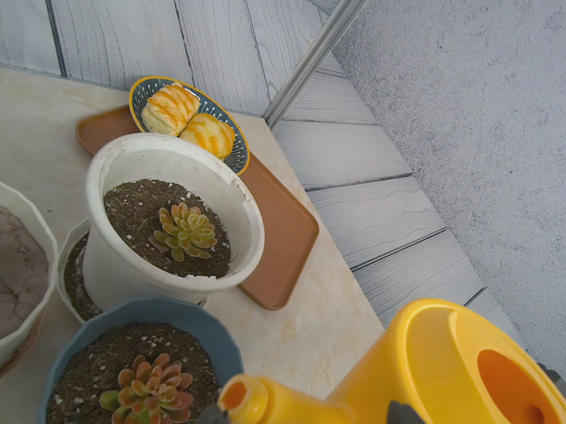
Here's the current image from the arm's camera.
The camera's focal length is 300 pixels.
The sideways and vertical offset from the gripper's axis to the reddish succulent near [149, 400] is 0.112 metres to the left and 0.110 metres down.
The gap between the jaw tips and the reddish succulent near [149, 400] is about 0.179 metres.
